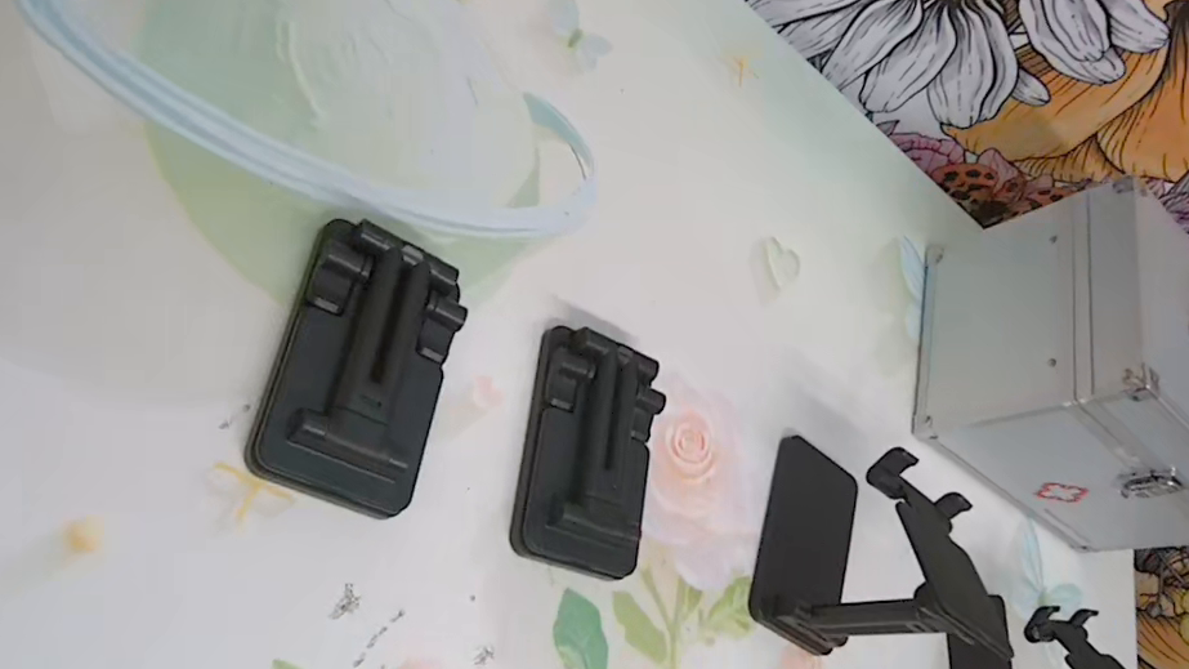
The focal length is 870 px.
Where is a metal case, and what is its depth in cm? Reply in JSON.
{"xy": [1117, 415], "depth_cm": 55.9}
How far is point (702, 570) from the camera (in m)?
0.493
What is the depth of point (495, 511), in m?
0.419
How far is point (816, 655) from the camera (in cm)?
53.6
